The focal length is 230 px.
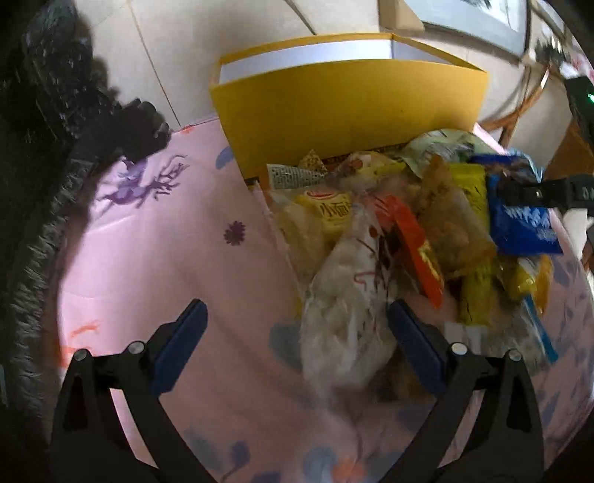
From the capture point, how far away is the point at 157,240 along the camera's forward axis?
0.734 feet

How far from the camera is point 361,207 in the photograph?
0.117 m

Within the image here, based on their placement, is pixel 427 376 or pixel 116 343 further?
pixel 116 343

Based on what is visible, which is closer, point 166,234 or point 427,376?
point 427,376

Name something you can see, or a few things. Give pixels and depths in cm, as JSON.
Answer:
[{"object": "pink cloth", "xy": [156, 253], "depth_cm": 21.4}, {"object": "yellow box", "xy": [349, 112], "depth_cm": 18.2}]

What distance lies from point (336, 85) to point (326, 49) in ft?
0.763

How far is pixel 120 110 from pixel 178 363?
1.368 feet

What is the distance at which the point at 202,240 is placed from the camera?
0.213 meters

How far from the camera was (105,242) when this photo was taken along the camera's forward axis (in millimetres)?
241

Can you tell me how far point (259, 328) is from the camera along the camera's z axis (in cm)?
15.9

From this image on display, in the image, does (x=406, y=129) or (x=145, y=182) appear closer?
(x=406, y=129)

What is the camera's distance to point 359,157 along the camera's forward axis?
0.663 feet

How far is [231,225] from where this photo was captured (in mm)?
217

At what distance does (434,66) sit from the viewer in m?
0.146

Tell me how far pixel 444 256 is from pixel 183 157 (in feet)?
1.171

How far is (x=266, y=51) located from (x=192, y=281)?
13.88 inches

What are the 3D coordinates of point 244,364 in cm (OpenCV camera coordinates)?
(-3.8, 9.3, 14.5)

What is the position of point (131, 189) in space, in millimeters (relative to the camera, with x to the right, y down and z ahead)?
(-268, -76, 294)
